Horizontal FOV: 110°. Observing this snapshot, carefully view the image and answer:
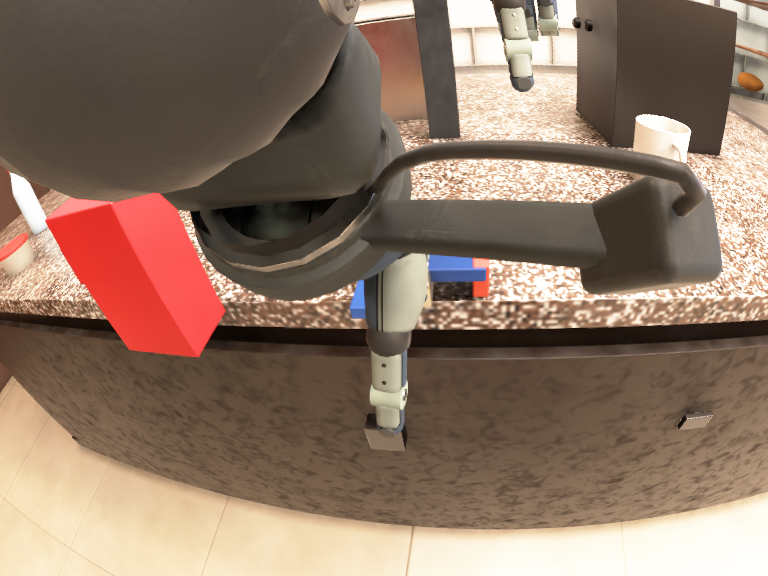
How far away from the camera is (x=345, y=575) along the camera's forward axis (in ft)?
2.912

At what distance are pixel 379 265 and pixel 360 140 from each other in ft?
0.214

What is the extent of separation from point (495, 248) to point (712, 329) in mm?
519

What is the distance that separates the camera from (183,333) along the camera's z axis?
34.8cm

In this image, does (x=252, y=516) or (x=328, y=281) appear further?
(x=252, y=516)

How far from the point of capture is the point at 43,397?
0.890 meters

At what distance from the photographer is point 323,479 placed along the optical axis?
0.734 meters

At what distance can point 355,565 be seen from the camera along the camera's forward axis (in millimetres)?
909

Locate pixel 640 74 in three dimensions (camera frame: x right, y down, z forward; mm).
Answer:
(449, -374, 529)

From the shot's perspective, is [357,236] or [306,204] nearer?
[357,236]

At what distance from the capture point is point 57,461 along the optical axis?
4.008 feet

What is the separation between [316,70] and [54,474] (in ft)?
6.502

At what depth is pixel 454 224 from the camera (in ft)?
0.270

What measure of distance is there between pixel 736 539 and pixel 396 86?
5.136ft

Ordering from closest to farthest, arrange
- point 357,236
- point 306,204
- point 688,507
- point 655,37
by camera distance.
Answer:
point 357,236
point 306,204
point 655,37
point 688,507

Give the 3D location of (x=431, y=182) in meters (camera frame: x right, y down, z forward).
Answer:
(0.072, -0.160, 0.589)

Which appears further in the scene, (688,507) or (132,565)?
(132,565)

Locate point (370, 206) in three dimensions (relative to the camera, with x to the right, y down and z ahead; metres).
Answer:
(-0.003, -0.019, 0.092)

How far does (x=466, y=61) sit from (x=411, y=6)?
29.6 cm

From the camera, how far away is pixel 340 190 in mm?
83

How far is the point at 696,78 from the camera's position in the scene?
1.633 feet

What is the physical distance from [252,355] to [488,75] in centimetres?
122.4

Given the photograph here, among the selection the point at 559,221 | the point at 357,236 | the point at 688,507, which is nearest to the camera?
the point at 559,221
